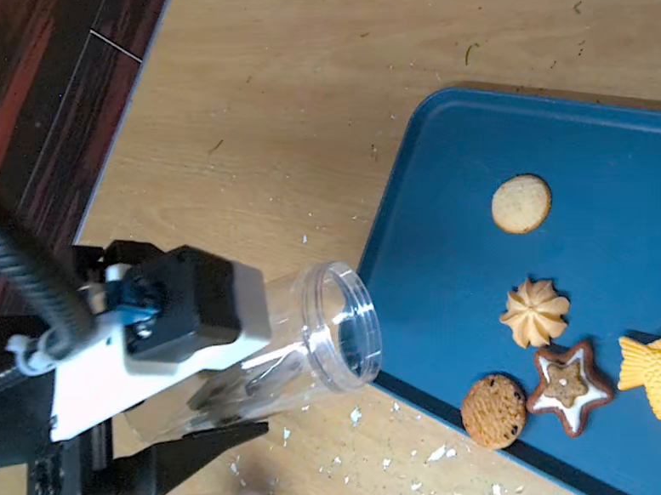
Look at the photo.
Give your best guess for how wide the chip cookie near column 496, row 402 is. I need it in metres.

0.042 metres

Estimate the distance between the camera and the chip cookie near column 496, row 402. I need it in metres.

0.357 metres

